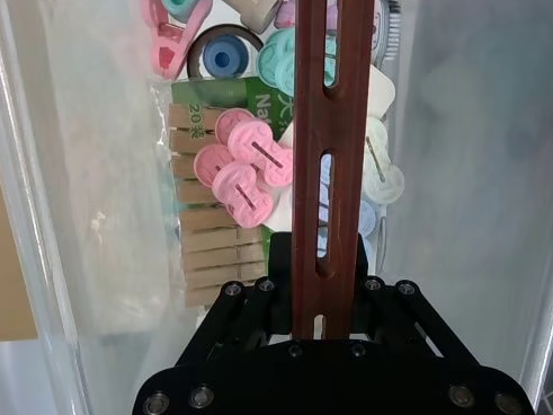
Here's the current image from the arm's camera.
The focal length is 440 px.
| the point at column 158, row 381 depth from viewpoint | 11 centimetres. |
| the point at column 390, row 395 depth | 11 centimetres. |
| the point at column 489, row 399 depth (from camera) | 11 centimetres. |
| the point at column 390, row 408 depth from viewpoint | 11 centimetres. |
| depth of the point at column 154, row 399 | 11 centimetres. |
